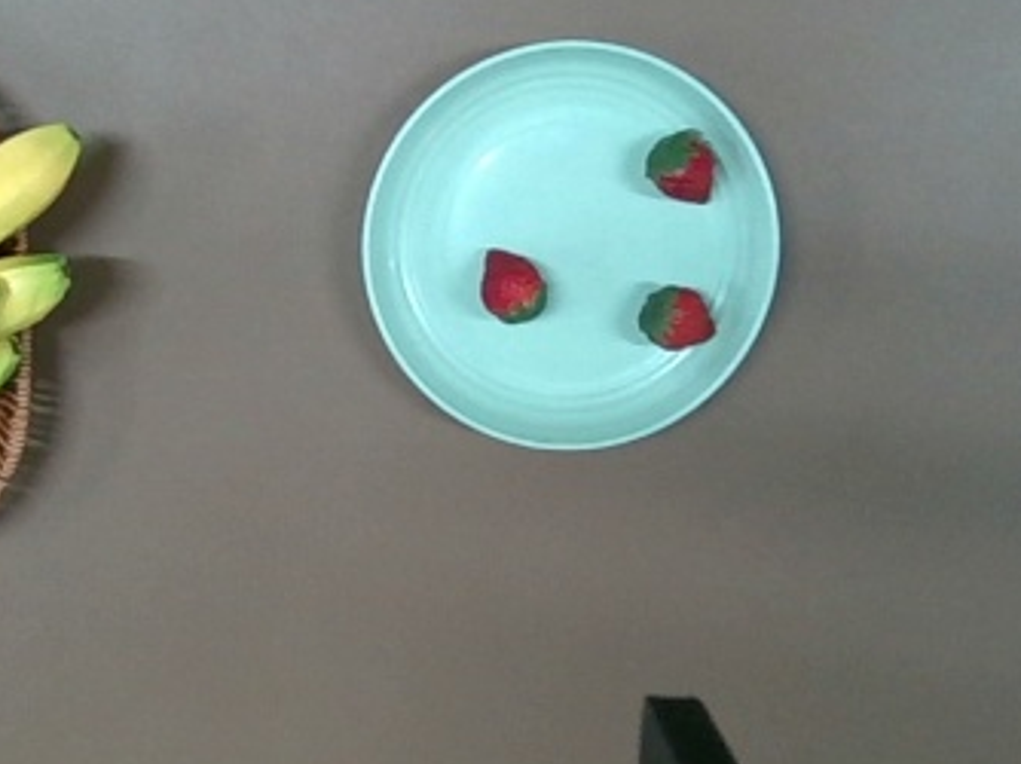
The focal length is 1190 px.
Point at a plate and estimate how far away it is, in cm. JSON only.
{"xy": [524, 151], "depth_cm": 58.6}
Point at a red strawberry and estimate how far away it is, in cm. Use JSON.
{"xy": [512, 285], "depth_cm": 57.3}
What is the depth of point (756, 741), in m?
0.633
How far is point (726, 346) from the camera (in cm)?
57.8
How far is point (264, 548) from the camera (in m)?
0.644
